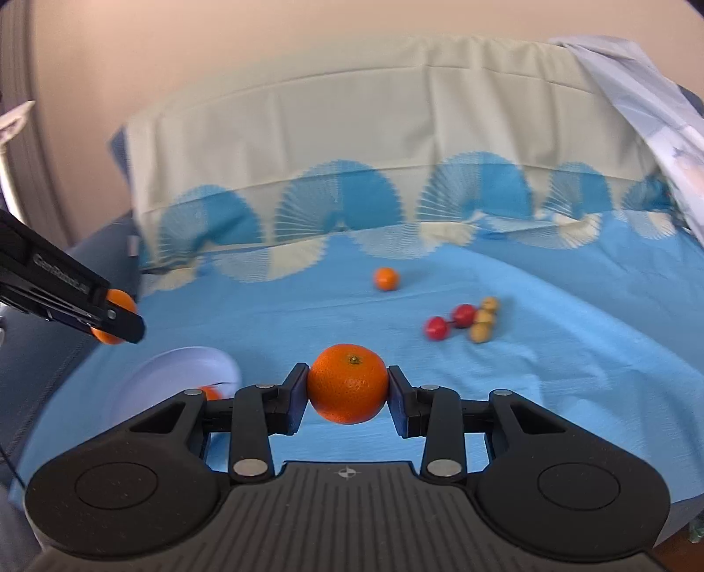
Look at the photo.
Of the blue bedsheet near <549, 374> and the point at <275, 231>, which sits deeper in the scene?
That would be the point at <275, 231>.
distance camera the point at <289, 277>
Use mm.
The camera is 589 mm from the point at <289, 277>.
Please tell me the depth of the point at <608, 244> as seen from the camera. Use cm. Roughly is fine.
Roughly 49 cm.
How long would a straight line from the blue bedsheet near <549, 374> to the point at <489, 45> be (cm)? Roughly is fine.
I'd say 67 cm.
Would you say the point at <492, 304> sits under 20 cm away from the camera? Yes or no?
no
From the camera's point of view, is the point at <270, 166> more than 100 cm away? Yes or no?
no
